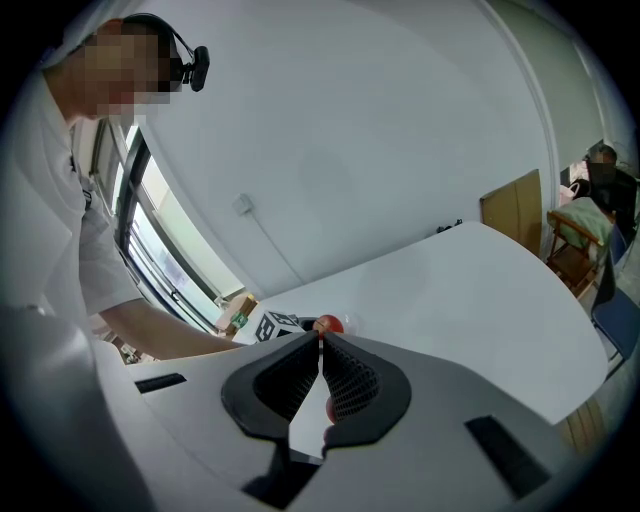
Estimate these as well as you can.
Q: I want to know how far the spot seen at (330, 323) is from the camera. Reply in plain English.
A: It's roughly 357 mm from the lens.
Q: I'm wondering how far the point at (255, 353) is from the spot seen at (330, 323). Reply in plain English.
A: They're about 315 mm apart.
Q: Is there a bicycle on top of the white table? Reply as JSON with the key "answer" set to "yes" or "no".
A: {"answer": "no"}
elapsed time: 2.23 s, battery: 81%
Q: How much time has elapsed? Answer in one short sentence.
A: The elapsed time is 2.23 seconds.
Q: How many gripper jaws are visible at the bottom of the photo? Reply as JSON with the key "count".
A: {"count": 2}
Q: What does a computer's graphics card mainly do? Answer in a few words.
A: Renders images for the display
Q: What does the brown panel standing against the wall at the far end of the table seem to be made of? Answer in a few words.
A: Cardboard or thin wood
